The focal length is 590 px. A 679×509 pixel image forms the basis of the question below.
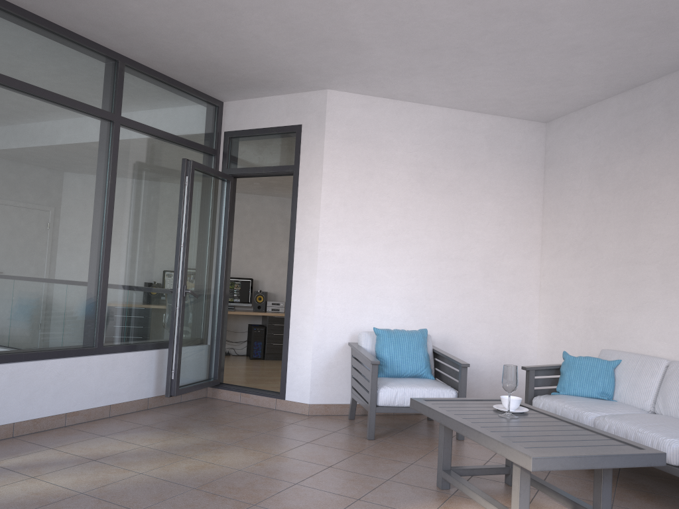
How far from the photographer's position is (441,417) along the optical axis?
325cm

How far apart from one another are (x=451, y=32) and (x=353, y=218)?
74.0 inches

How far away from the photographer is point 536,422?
10.4 feet

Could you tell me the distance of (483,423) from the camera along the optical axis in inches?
121

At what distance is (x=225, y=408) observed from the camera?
5.22m

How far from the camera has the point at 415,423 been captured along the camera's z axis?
5.05 metres

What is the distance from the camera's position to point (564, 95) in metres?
5.09

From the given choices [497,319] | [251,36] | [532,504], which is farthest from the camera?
[497,319]

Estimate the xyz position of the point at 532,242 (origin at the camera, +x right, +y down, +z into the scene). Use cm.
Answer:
(191, -12, 584)

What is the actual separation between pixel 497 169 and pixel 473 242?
77cm

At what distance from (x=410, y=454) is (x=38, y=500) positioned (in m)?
2.31

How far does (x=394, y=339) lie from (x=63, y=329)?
257 centimetres

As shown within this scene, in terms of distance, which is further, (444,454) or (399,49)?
(399,49)

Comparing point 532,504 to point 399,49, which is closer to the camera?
point 532,504

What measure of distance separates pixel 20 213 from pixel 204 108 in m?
2.15

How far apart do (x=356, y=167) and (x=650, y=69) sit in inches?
96.1

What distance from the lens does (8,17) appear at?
393cm

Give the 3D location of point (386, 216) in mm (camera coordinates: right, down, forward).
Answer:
(429, -350, 5402)

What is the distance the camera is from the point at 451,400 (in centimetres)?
368

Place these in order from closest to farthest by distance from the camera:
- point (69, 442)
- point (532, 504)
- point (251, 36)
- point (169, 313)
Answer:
point (532, 504) → point (69, 442) → point (251, 36) → point (169, 313)

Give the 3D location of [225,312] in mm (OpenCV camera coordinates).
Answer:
(-1128, 572, 5798)

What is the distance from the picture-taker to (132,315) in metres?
4.92

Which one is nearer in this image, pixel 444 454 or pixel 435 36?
pixel 444 454
